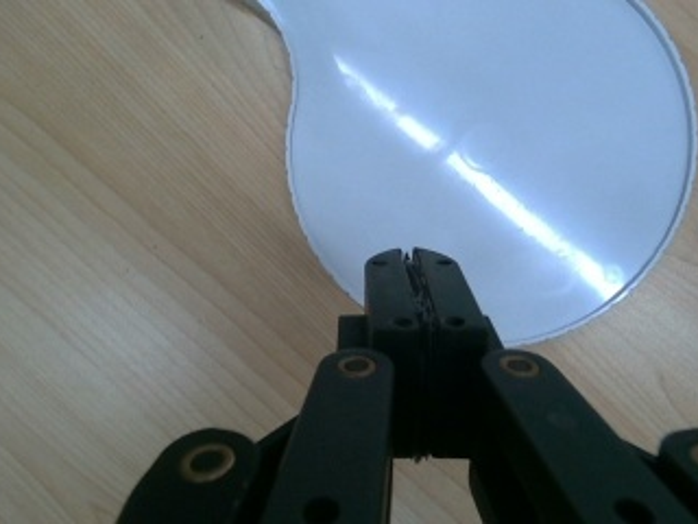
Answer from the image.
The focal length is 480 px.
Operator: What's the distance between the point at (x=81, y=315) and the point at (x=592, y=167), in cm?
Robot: Around 24.7 centimeters.
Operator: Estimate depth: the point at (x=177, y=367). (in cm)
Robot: Around 23.3 centimeters.
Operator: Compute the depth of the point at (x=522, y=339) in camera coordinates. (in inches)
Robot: Around 7.8 inches.
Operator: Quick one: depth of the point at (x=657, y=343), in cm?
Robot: Around 20.2 centimeters.
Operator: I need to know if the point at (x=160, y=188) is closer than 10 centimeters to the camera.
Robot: No.
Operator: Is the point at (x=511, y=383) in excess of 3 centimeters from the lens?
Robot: Yes.
